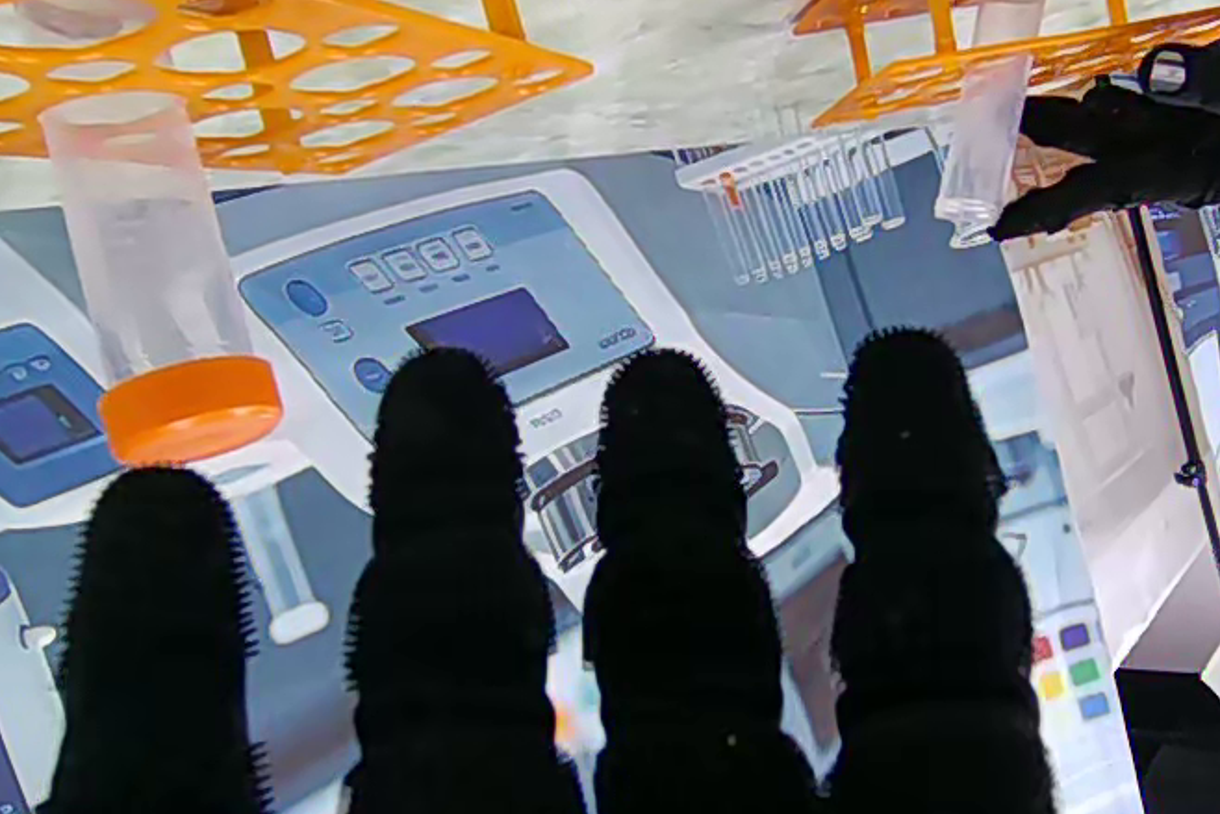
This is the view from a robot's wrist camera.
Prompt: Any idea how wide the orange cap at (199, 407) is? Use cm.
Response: About 2.0 centimeters.

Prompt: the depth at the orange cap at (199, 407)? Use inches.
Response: I'd say 8.1 inches.

